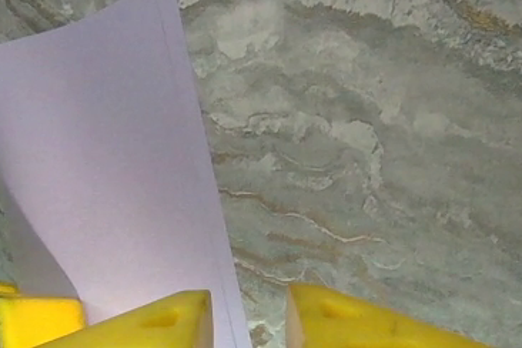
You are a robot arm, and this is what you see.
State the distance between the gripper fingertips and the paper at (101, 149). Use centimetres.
11.9 cm
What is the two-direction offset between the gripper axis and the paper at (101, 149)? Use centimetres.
left 5.1 cm, down 2.8 cm
